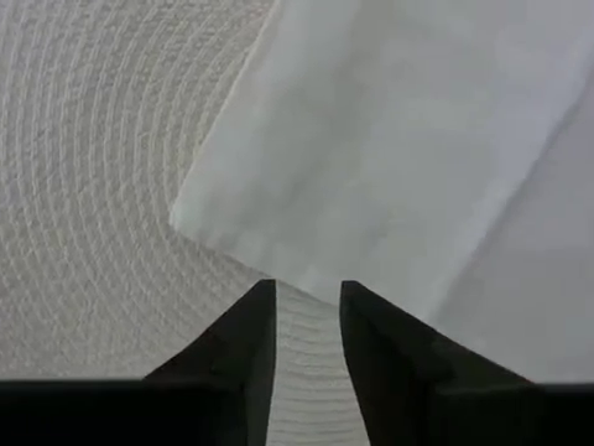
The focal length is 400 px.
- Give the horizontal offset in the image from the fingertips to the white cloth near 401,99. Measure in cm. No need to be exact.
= 4 right
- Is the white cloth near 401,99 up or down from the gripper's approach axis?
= up
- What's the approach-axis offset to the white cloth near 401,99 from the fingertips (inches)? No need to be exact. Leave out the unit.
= 3
